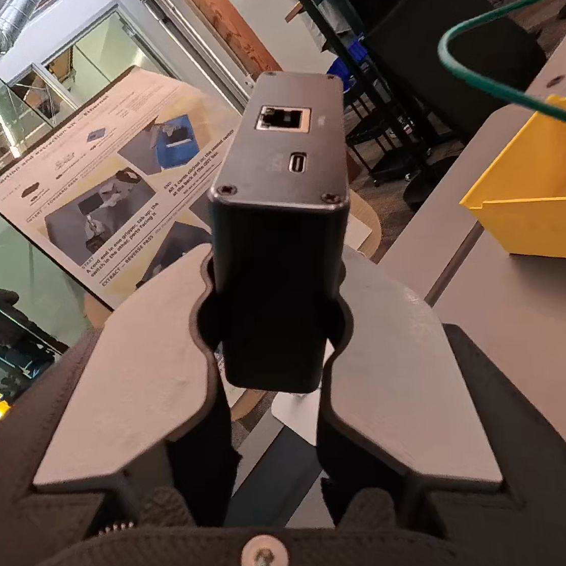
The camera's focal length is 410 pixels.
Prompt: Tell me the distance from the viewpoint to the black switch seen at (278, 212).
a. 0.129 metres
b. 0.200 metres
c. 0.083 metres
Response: c.

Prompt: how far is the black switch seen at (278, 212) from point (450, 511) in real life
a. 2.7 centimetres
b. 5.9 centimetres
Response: b.

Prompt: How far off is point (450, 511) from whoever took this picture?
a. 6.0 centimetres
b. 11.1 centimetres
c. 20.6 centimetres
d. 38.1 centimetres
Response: a.

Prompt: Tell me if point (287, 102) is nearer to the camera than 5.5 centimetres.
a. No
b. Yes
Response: a.

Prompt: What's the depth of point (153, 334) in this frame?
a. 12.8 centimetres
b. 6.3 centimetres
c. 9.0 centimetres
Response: c.

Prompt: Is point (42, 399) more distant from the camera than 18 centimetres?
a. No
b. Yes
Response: a.

